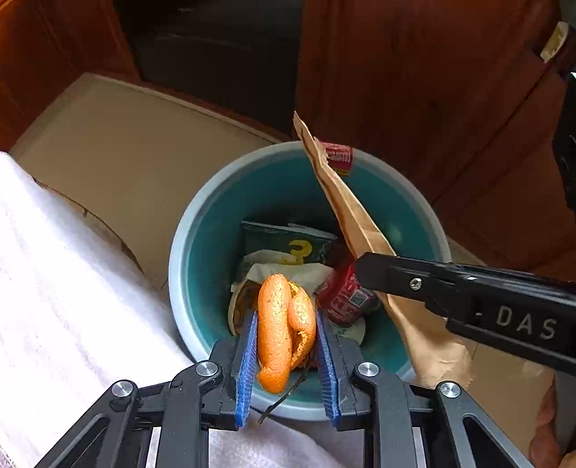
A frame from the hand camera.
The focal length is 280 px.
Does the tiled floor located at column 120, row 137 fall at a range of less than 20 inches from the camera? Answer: no
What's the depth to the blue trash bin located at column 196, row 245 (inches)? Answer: 8.7 inches
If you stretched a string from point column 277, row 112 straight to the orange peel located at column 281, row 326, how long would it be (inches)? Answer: 23.6 inches
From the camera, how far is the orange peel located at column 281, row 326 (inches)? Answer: 4.1 inches
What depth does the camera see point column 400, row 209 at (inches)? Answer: 9.9 inches
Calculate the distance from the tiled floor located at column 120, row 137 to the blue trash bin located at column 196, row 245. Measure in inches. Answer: 31.8 inches
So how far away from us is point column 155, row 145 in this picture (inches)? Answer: 29.9 inches
